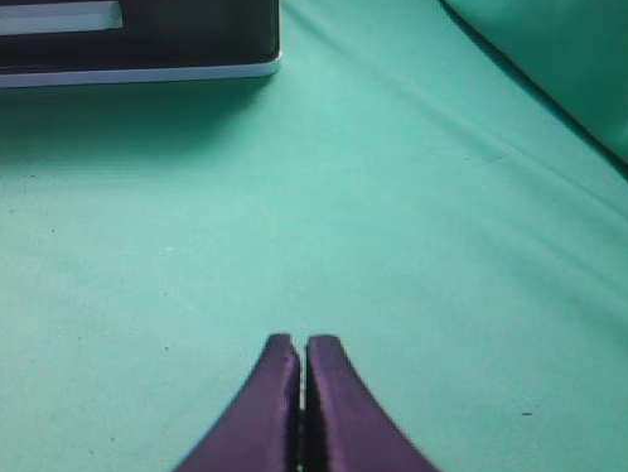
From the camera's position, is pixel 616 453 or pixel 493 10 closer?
pixel 616 453

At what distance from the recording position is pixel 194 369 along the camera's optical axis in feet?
0.913

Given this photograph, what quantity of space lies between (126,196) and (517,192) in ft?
0.775

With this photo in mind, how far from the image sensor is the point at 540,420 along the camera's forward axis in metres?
0.258

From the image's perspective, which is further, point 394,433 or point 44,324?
point 44,324

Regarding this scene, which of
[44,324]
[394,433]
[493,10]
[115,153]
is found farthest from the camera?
[493,10]

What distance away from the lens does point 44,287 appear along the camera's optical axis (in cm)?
31.8

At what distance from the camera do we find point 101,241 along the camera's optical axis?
34.4 cm

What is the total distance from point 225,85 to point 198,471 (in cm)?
44.5

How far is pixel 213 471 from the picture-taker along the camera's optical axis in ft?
0.241

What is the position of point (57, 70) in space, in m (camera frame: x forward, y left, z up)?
(0.480, 0.202, 0.131)

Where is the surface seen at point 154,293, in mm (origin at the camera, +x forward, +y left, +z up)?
(314, 80, -29)

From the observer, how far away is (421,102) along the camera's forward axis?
459 millimetres

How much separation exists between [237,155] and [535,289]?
0.203 meters

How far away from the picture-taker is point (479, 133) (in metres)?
0.425

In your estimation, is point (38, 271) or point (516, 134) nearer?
point (38, 271)

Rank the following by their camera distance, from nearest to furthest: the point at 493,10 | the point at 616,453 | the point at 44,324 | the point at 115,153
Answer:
the point at 616,453 < the point at 44,324 < the point at 115,153 < the point at 493,10

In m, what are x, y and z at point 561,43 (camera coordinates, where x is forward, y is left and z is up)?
(0.419, -0.168, 0.131)

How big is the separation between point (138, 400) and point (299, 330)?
0.077 metres

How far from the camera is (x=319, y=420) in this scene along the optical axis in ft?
0.297

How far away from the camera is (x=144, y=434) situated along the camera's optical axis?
0.255 metres

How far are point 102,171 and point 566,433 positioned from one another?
302mm

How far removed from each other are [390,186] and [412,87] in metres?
0.133
